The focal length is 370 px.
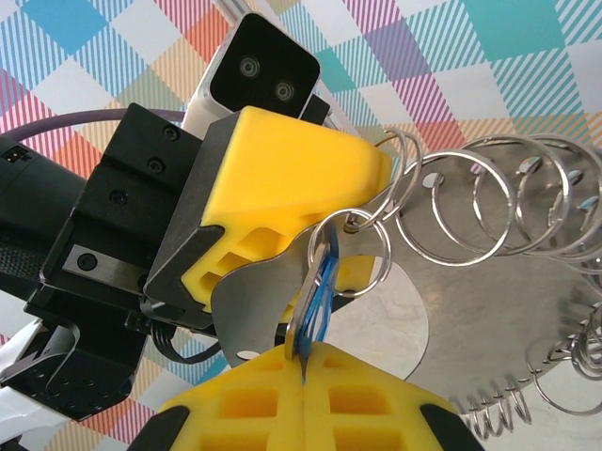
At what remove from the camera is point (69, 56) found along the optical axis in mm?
611

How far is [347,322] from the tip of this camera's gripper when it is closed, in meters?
0.59

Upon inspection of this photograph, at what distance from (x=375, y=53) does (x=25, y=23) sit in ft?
1.81

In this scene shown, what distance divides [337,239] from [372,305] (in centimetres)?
59.4

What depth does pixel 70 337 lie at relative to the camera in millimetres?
208

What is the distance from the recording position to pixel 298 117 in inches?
6.55

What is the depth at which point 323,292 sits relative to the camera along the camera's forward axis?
0.09 metres

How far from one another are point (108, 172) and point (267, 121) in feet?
0.23

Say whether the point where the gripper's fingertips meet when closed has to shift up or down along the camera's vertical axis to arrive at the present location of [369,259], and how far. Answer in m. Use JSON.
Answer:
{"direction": "up", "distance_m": 0.027}

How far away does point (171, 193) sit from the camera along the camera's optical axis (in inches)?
5.31

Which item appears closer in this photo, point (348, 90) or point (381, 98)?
point (381, 98)

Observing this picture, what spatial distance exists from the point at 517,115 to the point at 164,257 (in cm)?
53.1

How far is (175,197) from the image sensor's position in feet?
0.44

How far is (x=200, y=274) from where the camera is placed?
96mm

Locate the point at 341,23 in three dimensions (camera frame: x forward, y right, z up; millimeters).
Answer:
(572, 71, 318)

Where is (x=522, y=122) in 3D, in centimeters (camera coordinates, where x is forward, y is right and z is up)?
(48.8, 30.1, 13.9)

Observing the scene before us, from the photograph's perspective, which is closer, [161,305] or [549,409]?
[161,305]

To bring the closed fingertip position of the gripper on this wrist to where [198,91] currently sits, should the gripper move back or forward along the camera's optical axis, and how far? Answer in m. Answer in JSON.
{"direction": "forward", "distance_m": 0.063}

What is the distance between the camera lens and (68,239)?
0.12 metres

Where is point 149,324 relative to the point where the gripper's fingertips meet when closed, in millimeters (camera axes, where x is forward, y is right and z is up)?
(79, -70, -11)

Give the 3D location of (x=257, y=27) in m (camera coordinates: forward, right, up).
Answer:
(0.150, -0.016, 0.082)

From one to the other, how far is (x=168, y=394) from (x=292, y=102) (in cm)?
83.0

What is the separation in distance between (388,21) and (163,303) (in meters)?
0.53

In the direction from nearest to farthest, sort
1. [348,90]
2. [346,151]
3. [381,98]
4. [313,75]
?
[346,151] → [313,75] → [381,98] → [348,90]

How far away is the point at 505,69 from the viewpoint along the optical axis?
1.460ft

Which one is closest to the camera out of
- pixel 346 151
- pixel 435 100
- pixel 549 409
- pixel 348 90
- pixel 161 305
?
pixel 346 151

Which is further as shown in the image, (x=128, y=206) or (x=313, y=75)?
(x=313, y=75)
